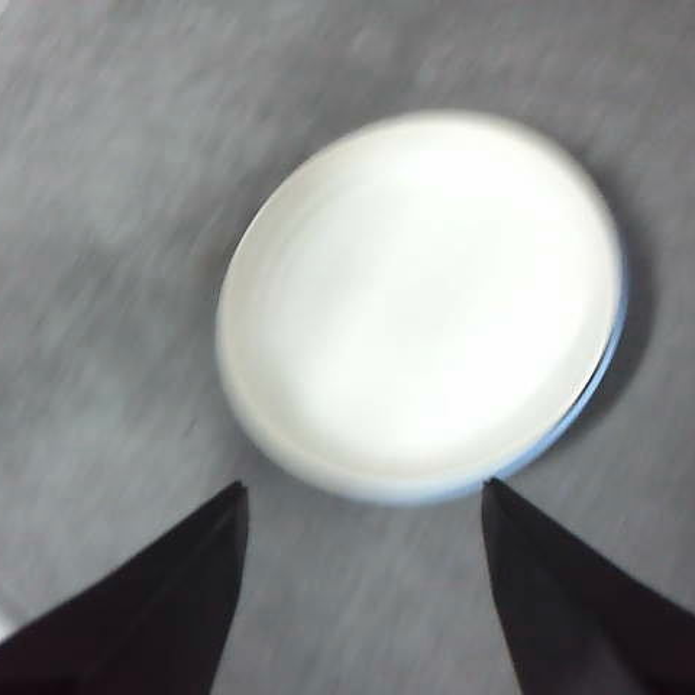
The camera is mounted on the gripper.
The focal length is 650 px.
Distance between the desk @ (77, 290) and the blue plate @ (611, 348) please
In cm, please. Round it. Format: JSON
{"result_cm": 37}
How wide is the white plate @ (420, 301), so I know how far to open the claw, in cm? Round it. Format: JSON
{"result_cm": 22}
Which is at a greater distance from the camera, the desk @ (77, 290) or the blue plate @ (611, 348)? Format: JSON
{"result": "desk"}
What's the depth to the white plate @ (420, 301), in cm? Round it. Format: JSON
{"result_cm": 34}
